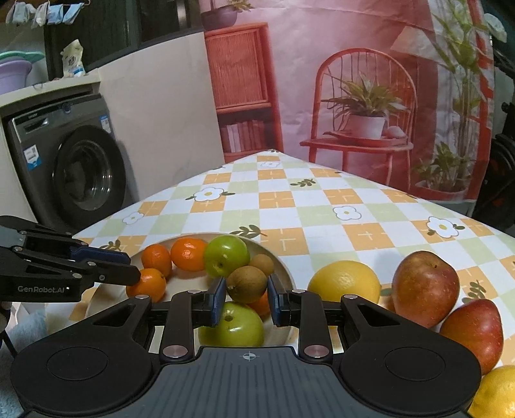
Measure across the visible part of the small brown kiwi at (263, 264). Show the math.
Actual span ~ 2.3 cm
Endpoints: (253, 257), (274, 271)
Span in the image = sqrt((274 - 253)**2 + (271 - 257)**2) = 25 px
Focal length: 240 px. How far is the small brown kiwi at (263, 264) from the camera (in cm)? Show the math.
Depth = focal length * actual span / span in the image = 240 * 2.3 / 25 = 22.1 cm
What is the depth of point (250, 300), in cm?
14.4
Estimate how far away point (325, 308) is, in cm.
8.8
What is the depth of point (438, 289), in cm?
13.2
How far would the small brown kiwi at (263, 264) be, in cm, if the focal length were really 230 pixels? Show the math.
Depth = focal length * actual span / span in the image = 230 * 2.3 / 25 = 21.2 cm
